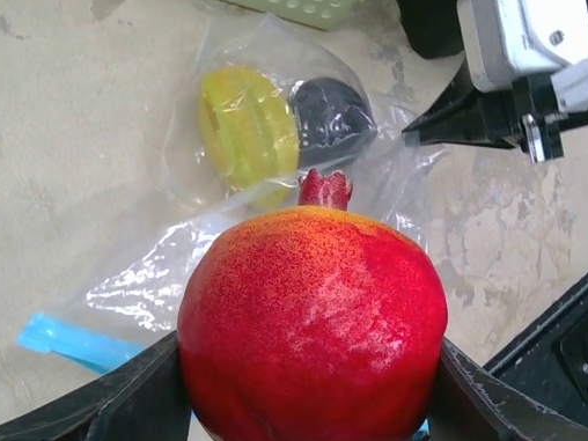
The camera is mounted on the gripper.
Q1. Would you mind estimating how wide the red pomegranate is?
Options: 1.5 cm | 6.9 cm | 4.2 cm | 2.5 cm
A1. 6.9 cm

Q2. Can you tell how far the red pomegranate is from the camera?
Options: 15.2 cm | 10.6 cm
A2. 10.6 cm

